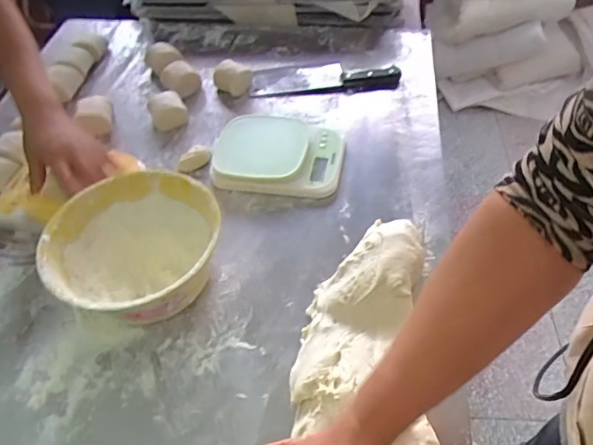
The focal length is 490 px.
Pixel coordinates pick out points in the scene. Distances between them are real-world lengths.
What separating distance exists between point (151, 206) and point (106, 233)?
0.213ft

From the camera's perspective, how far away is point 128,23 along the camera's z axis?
108.8 cm

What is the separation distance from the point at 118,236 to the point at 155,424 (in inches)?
9.41

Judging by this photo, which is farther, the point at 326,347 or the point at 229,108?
the point at 229,108

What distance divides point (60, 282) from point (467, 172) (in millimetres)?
1529

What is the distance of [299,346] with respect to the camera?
593 mm

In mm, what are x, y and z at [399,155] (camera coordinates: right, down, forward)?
(167, -108, 783)

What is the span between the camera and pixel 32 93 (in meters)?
0.752

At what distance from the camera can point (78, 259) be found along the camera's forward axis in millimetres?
628

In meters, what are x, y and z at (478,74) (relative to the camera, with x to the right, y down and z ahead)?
(0.771, -0.625, 2.032)

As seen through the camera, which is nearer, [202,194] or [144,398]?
[144,398]

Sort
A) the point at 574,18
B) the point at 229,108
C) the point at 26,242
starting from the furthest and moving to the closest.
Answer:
the point at 574,18, the point at 229,108, the point at 26,242

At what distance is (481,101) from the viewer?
1.992 m

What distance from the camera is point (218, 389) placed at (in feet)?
1.852

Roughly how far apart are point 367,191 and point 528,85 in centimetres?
157.6

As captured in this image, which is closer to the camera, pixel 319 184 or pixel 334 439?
pixel 334 439

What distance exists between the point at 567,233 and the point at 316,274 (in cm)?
36.9

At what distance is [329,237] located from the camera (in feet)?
2.239

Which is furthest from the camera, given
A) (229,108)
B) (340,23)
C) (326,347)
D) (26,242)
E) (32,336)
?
(340,23)

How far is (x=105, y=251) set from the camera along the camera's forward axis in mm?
641

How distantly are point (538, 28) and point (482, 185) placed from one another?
31.89 inches

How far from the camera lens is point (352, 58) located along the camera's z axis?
3.147ft

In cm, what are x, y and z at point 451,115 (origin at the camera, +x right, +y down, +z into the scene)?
(63.7, -43.8, 197.8)
